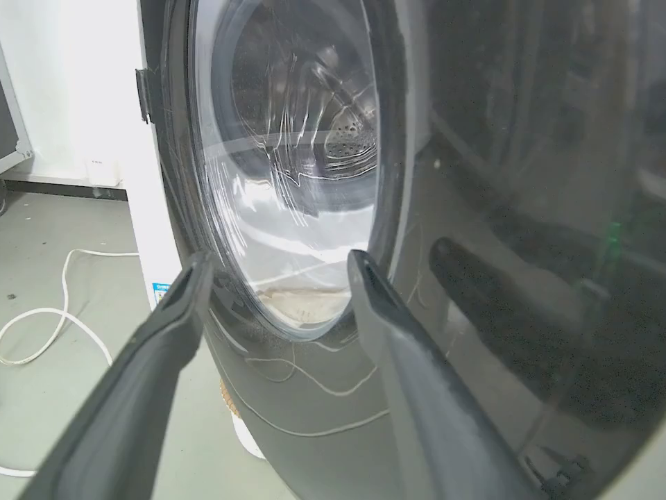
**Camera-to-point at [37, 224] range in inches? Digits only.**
35.6

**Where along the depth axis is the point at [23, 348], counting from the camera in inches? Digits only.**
22.6

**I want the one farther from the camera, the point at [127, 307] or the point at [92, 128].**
point at [92, 128]

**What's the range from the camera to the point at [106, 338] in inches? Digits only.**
24.6

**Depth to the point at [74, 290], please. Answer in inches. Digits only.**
28.1

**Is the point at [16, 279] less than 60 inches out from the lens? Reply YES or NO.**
YES

